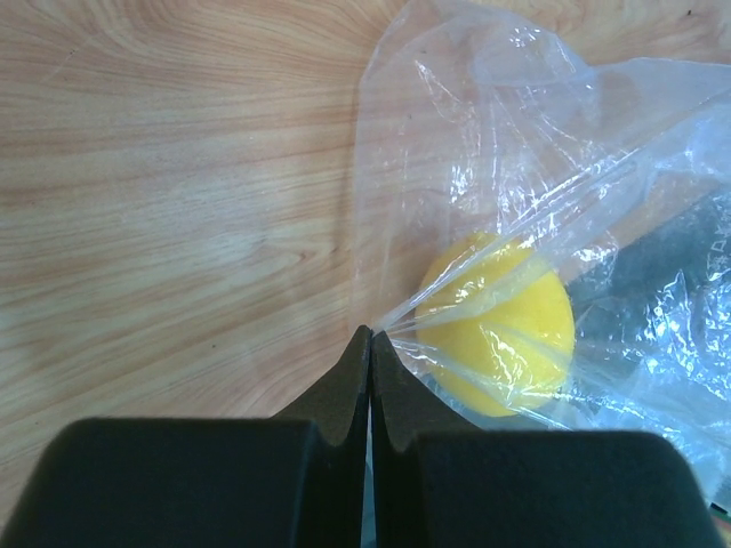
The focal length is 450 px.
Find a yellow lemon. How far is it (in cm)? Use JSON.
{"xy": [514, 348], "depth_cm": 16.8}
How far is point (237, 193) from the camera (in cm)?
14.6
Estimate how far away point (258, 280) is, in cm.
15.8
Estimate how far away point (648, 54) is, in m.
0.313
